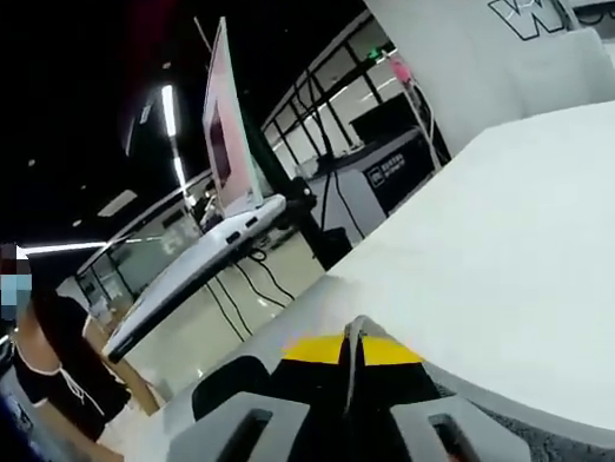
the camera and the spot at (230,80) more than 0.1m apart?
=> yes
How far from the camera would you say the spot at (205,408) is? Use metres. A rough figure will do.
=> It's about 0.18m away.
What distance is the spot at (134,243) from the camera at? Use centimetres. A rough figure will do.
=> Around 516cm.
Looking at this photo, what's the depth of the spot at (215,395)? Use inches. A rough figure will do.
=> It's about 8in away.
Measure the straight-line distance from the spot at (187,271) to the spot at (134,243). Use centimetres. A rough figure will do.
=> About 651cm, straight-line.
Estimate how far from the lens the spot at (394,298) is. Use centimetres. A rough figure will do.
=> Roughly 22cm.
